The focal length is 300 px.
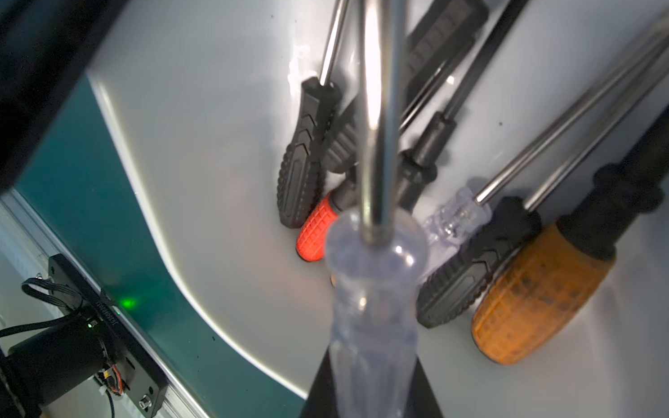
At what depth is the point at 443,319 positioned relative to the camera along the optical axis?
0.432 ft

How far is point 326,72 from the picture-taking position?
12.1 centimetres

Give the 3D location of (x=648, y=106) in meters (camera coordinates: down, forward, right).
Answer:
(-0.029, 0.084, 0.097)

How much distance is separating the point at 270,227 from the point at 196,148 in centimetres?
4.9

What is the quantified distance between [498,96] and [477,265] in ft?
0.20

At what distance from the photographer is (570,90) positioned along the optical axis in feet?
0.30

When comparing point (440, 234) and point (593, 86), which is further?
point (440, 234)

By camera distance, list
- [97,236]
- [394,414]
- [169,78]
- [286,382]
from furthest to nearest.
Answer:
[97,236] → [286,382] → [169,78] → [394,414]

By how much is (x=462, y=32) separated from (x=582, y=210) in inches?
2.62

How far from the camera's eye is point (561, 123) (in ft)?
0.32

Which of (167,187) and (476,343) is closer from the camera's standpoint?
(167,187)

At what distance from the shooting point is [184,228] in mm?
119

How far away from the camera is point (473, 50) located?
0.10 metres

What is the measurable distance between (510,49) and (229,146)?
111 millimetres

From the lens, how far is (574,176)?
100mm

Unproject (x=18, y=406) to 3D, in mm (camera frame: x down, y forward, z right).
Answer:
(160, 291, -273)

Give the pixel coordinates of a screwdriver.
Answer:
(374, 291)

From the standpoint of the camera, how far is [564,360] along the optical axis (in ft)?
0.40
